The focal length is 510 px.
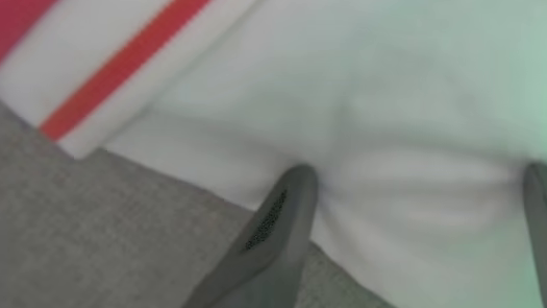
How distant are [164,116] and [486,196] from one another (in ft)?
0.205

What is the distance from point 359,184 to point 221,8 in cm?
4.1

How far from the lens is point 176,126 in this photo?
100 millimetres

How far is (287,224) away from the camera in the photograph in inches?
3.50

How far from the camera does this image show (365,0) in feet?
0.285

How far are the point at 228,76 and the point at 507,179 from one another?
0.186 ft

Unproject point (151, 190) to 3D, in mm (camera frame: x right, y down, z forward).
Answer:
(-22, 7, 107)

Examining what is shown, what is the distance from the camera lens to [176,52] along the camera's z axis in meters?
0.093

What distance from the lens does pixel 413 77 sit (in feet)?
0.296

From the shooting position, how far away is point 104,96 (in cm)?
9.8

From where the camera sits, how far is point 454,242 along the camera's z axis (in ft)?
0.330

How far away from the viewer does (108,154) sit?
106 millimetres

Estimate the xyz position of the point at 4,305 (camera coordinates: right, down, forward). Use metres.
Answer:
(-0.051, 0.029, 0.119)

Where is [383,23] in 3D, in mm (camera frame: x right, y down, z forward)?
(19, -23, 88)

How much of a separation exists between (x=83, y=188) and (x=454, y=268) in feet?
0.239

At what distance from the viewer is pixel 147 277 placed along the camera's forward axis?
0.113m

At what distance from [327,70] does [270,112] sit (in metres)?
0.013

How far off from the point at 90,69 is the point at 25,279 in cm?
4.6
